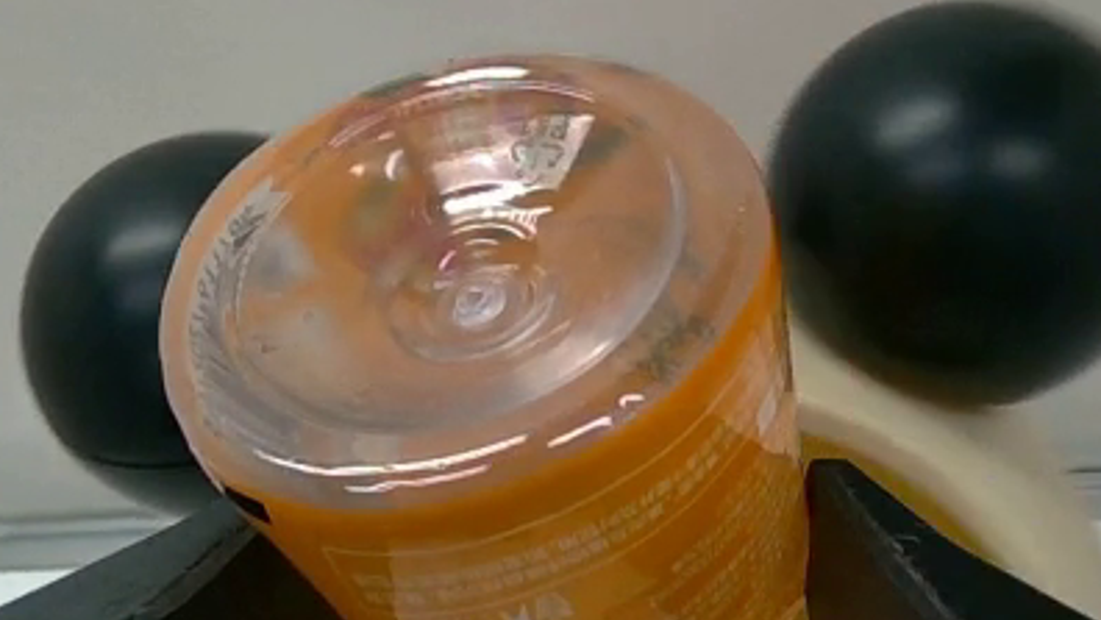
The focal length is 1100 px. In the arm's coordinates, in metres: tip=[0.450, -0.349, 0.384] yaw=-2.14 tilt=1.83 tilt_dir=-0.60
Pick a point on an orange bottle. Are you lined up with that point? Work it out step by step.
Orange bottle: at (474, 321)
Going straight down, the gripper lands at: (581, 479)
Offset right in the picture ~ -0.004 m
Offset up in the picture ~ -0.023 m, ignoring height (the point only appears above the landing spot because of the viewpoint)
Picture right, in the arm's axes = (cos(yaw), sin(yaw)) = (cos(-2.14), sin(-2.14)) = (-0.539, -0.842)
Picture up, in the arm's axes = (-sin(yaw), cos(yaw)) = (0.842, -0.539)
Move = offset right * picture right + offset up * picture up = -0.004 * (-0.539, -0.842) + (-0.023) * (0.842, -0.539) = (-0.017, 0.016) m
New position = tip + move = (0.450, -0.349) + (-0.017, 0.016) = (0.433, -0.333) m
Distance to move = sqrt((-0.017)**2 + 0.016**2) = 0.023 m
Lined up (within 0.02 m)? 0.023 >= 0.02, so no
